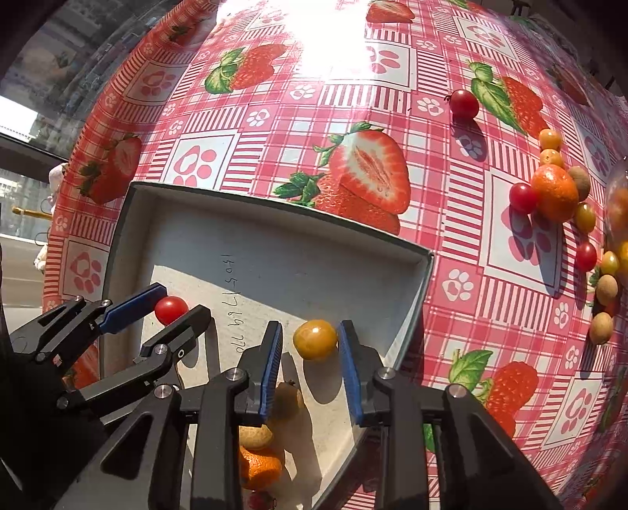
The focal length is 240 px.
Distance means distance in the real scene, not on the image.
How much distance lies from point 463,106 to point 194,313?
0.705 ft

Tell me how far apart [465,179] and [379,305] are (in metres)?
0.095

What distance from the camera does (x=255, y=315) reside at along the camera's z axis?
13.9 cm

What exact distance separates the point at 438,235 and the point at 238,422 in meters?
0.131

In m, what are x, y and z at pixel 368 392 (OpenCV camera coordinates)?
(0.020, 0.041, 0.070)

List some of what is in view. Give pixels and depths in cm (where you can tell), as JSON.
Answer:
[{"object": "box", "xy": [274, 251], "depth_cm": 13.8}, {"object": "small red fruit", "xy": [259, 500]}]

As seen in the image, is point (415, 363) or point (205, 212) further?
point (205, 212)

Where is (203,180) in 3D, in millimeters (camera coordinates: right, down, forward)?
(-80, -67, 164)

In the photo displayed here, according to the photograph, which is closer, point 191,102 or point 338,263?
point 338,263

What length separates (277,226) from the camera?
5.43 inches

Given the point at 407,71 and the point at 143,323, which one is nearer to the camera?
the point at 407,71

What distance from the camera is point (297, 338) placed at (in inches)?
4.45

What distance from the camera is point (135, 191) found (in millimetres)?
145

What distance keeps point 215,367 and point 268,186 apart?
0.125 metres

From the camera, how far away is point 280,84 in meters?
0.156

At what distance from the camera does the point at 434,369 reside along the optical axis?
11.5 cm

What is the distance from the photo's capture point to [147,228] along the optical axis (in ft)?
0.552

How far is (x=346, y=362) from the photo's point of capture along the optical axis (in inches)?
3.52
